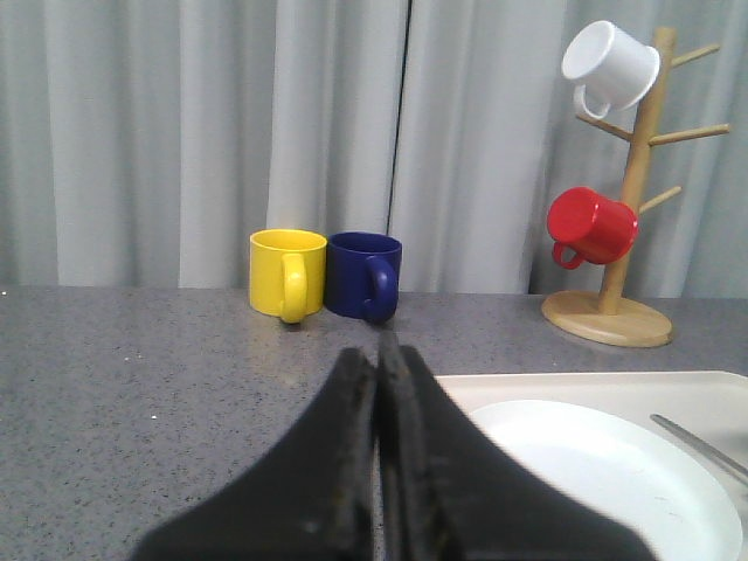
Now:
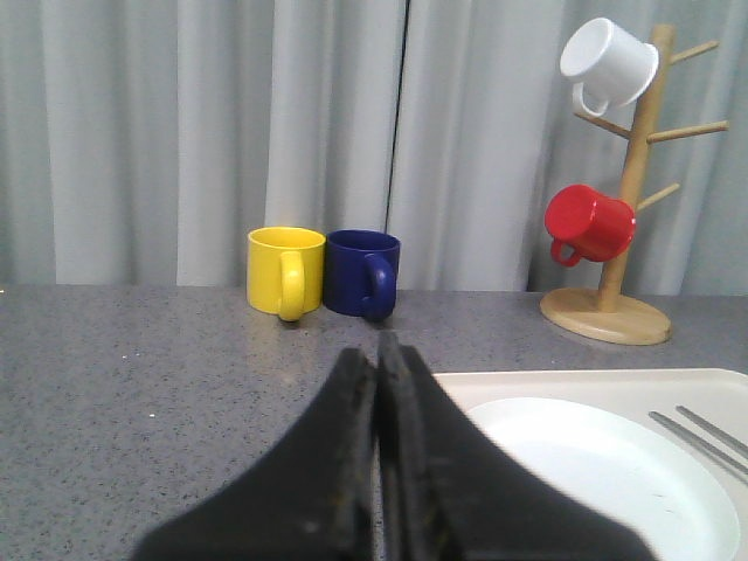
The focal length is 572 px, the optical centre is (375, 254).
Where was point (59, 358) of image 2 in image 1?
[61, 359]
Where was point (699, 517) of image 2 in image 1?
[701, 520]
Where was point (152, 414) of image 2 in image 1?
[154, 416]
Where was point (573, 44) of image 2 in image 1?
[575, 47]
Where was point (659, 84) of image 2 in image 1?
[661, 87]
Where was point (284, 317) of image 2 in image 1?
[286, 319]
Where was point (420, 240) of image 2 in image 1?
[421, 242]
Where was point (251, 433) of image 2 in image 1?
[253, 434]
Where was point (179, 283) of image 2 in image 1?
[181, 285]
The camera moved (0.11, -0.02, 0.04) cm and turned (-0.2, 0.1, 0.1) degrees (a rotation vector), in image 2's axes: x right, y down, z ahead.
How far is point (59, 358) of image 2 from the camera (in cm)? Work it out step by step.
Same point in image 1: (61, 359)
Lens distortion: small
Corrected for the turn = (61, 359) rotated by (0.2, -0.1, -0.1) degrees = (60, 358)
Disparity in x = 60 - 59 = 1 px, too small to triangulate
Depth ≈ 51.5 cm
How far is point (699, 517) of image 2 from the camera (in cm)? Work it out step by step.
Same point in image 1: (701, 520)
Lens distortion: small
Corrected for the turn = (701, 520) rotated by (0.2, -0.1, -0.1) degrees = (700, 517)
Disparity in x = 700 - 699 = 1 px, too small to triangulate
Depth ≈ 37.0 cm
